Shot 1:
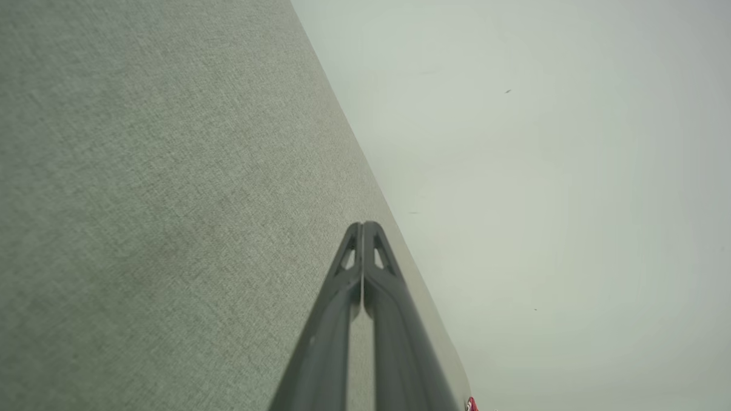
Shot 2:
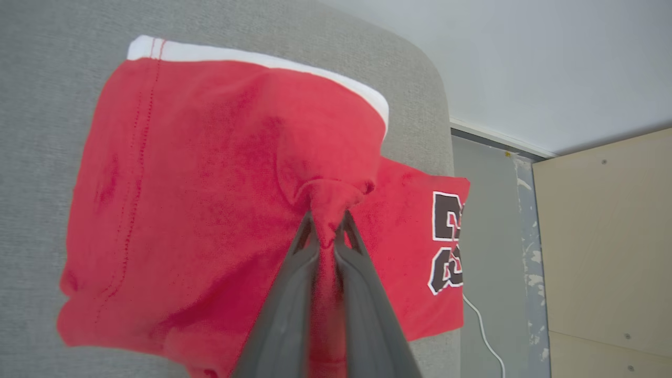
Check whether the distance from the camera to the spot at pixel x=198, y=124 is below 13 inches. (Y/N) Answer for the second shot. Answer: Y
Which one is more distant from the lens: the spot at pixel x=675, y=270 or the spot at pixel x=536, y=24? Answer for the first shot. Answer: the spot at pixel x=675, y=270
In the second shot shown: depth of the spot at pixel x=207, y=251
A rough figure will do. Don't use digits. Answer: six inches
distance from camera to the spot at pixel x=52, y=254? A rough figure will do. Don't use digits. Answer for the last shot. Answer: six inches
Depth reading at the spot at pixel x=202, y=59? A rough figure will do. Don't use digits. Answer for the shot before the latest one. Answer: nine inches
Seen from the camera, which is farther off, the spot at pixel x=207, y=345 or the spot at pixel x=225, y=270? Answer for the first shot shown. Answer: the spot at pixel x=225, y=270
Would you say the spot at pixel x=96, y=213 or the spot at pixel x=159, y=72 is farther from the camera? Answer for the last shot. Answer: the spot at pixel x=159, y=72
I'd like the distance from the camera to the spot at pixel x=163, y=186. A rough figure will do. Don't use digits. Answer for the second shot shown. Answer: six inches
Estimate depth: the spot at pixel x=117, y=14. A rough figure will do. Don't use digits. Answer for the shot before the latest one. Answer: seven inches
